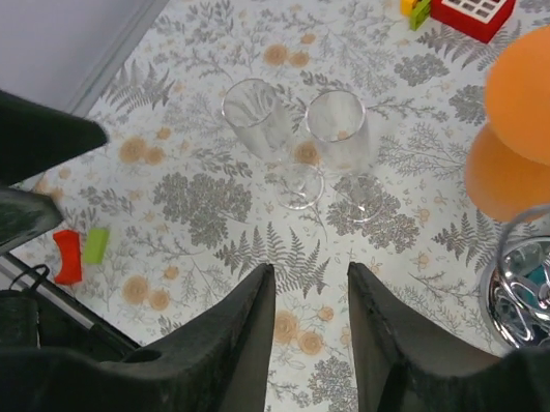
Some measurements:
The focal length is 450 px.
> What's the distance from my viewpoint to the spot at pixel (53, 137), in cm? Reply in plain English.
27.5 cm, roughly.
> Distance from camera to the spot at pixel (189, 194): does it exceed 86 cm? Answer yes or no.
No.
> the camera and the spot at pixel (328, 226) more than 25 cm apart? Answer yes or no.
Yes.
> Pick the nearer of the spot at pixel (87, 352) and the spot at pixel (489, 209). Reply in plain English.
Looks like the spot at pixel (489, 209).
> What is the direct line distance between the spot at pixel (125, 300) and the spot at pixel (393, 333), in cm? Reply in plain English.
Around 59.5 cm.
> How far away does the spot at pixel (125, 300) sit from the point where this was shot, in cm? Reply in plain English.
Its depth is about 62.4 cm.
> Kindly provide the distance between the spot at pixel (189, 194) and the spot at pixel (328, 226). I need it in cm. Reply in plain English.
Approximately 21.1 cm.
